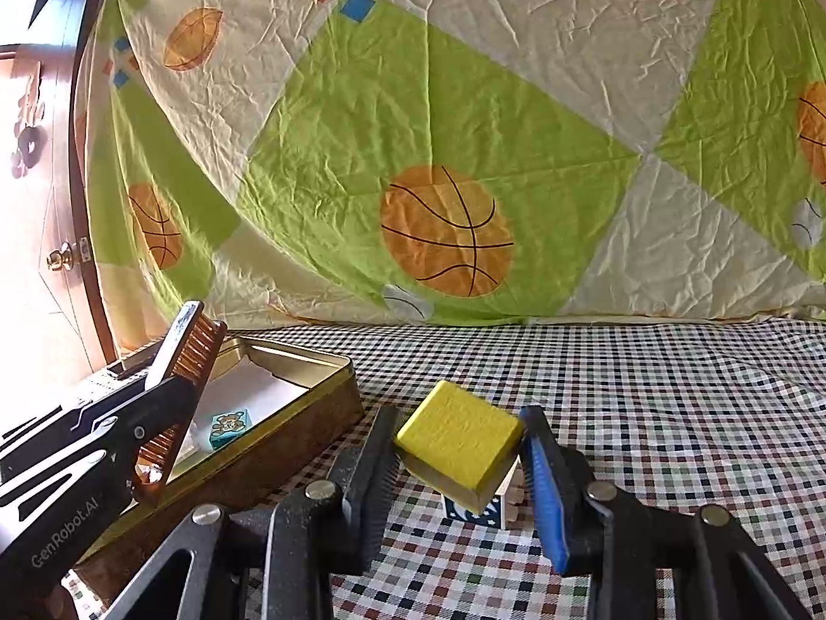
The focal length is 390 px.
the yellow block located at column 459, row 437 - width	3 centimetres.
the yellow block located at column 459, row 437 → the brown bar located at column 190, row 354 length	13 centimetres.
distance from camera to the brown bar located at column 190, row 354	15 centimetres.
